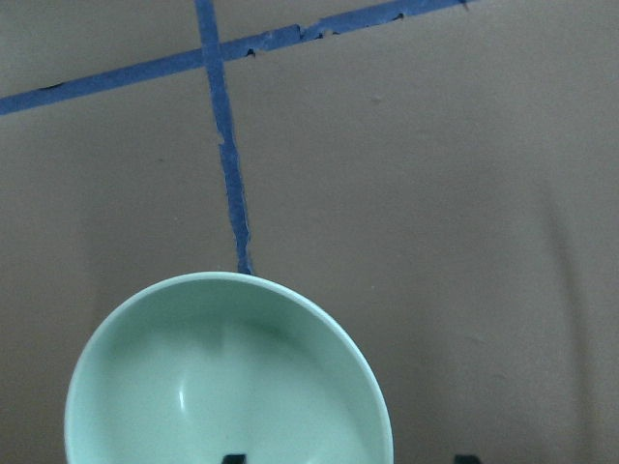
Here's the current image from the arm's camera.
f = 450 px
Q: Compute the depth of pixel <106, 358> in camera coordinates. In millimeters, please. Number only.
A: 195
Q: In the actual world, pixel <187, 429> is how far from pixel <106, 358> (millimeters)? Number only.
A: 58
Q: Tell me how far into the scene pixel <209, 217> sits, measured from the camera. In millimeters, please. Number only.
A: 238
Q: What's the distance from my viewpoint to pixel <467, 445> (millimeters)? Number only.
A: 216
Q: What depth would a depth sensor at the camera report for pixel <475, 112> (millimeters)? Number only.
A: 215
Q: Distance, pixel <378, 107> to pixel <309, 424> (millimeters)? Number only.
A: 160
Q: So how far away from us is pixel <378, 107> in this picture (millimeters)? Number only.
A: 223
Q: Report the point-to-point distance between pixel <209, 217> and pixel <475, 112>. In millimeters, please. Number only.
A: 144
